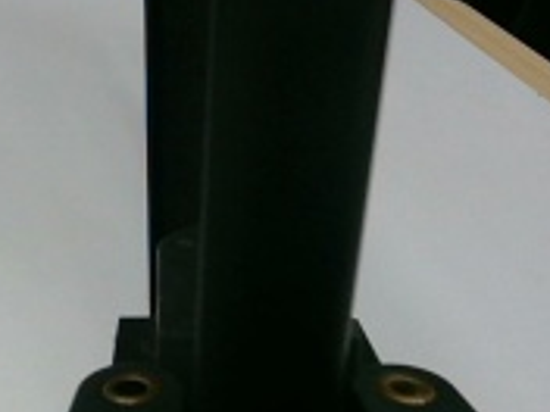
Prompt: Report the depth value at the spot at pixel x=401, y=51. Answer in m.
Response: 0.475 metres

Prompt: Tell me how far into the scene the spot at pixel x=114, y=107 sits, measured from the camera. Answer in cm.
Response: 33.7 centimetres

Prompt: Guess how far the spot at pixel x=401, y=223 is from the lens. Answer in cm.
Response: 32.2 centimetres

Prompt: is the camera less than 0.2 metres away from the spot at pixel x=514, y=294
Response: no

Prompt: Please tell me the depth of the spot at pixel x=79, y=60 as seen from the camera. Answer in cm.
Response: 36.5 centimetres

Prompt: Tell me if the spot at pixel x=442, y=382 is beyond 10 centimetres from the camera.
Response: no

